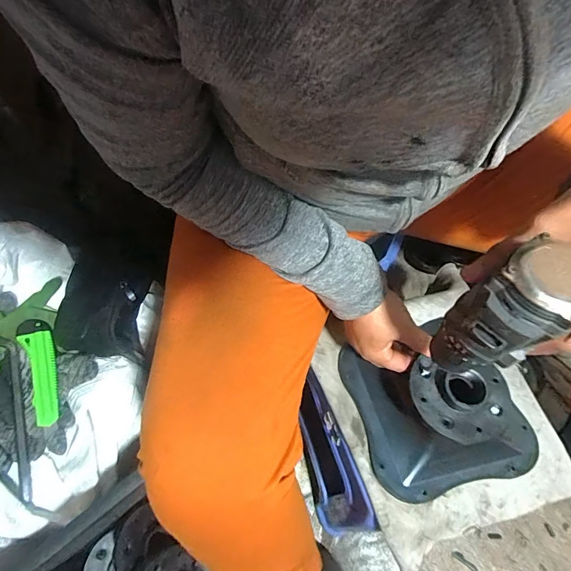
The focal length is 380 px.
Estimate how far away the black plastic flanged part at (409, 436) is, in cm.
41.8
